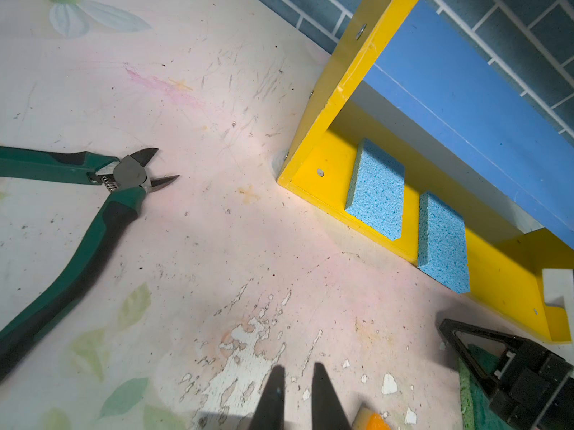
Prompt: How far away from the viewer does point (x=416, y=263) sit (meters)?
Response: 0.31 m

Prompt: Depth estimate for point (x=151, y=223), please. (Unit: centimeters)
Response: 21 cm

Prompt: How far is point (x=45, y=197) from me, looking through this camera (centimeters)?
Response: 18 cm

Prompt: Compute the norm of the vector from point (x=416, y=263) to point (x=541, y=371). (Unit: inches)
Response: 6 in

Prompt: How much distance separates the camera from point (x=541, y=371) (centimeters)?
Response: 17 cm

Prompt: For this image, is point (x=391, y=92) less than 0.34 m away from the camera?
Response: Yes

